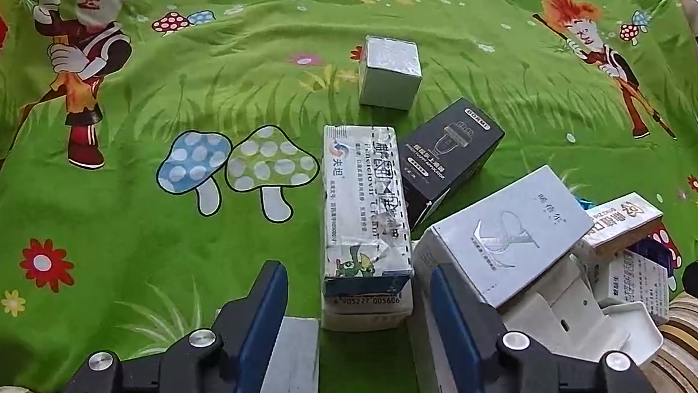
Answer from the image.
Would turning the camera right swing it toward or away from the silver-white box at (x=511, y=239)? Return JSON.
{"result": "toward"}

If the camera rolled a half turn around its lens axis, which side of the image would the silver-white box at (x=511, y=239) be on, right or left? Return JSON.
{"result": "left"}

